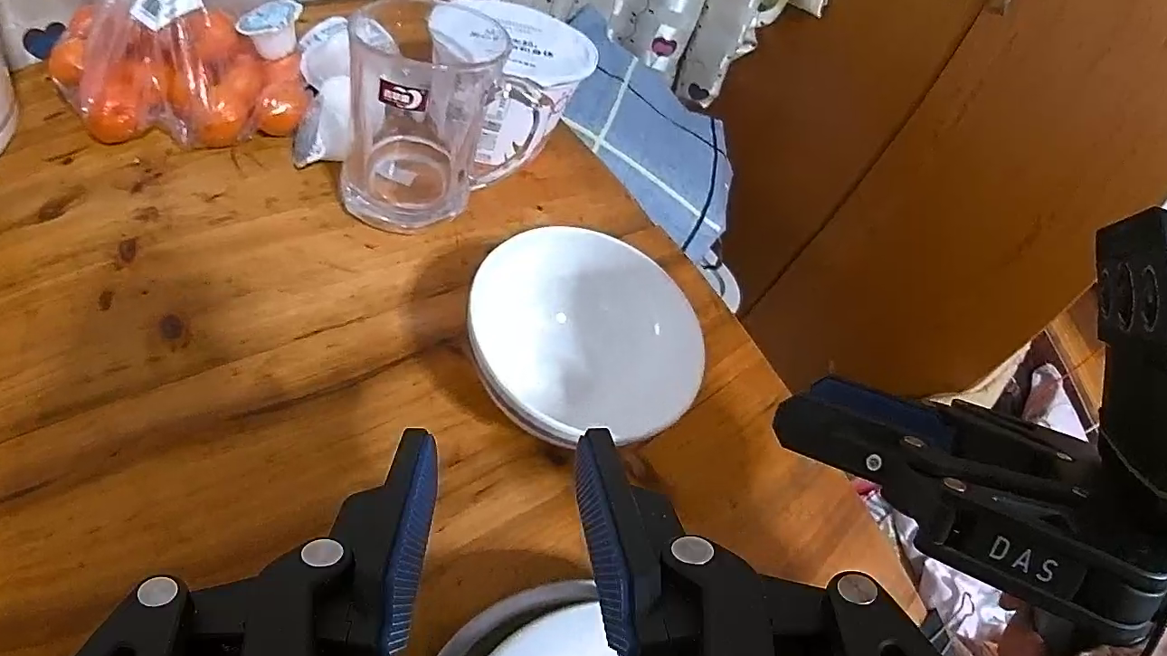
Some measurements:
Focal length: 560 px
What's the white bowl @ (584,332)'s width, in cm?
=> 11.0 cm
